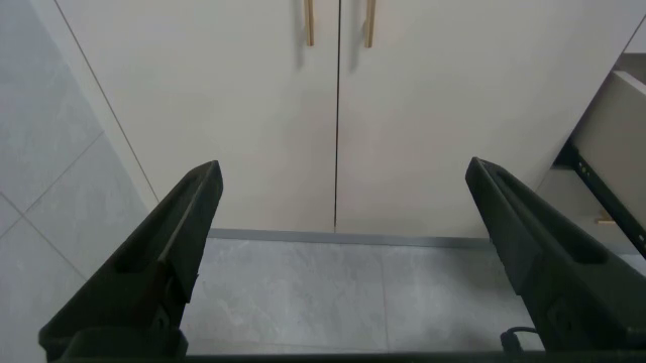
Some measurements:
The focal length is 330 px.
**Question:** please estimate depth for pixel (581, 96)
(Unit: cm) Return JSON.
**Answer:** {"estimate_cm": 52.3}

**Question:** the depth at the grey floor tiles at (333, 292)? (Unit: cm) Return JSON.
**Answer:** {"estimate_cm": 81.9}

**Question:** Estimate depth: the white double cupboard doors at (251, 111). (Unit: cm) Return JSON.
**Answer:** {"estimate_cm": 58.0}

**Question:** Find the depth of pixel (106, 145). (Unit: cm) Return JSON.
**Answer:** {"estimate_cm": 62.7}

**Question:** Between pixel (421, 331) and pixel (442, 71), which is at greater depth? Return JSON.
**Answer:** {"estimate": "pixel (421, 331)"}

